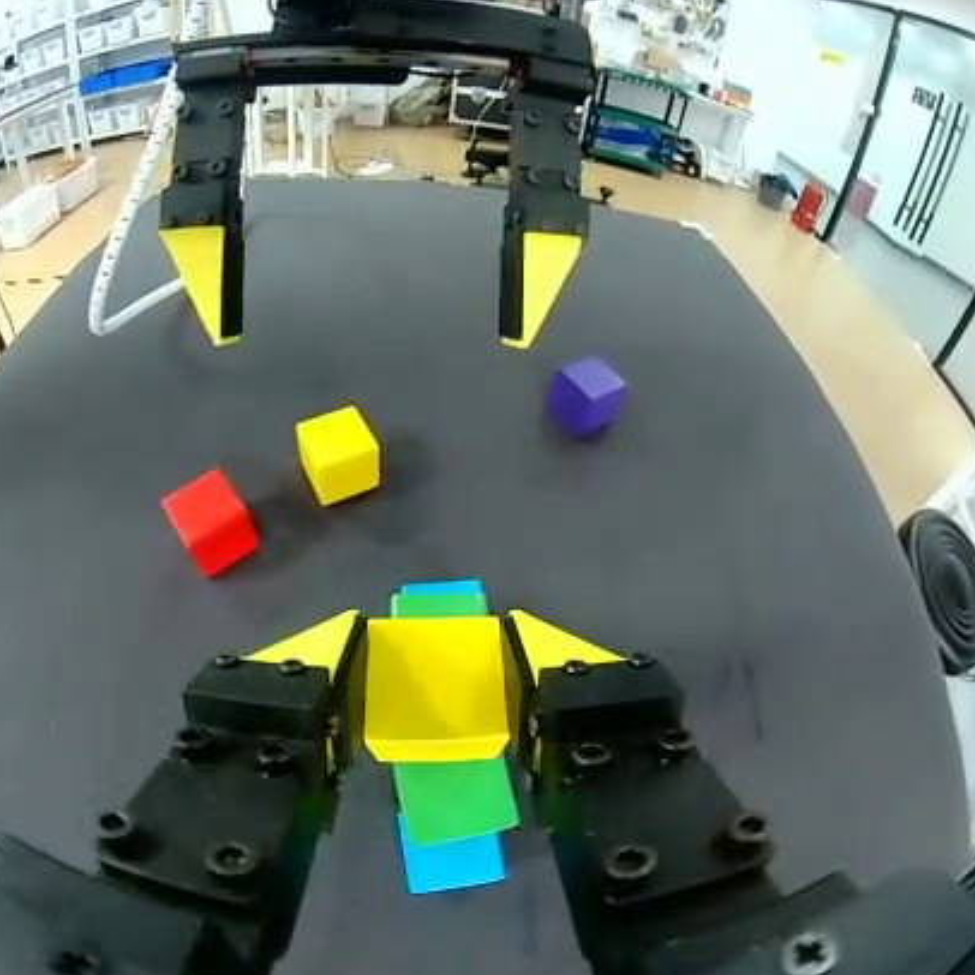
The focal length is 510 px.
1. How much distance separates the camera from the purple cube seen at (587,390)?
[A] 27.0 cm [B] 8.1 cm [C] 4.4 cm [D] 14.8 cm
A
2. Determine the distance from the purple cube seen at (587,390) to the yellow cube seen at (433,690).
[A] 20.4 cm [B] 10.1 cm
A
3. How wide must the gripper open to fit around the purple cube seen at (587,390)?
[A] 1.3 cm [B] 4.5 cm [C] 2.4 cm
B
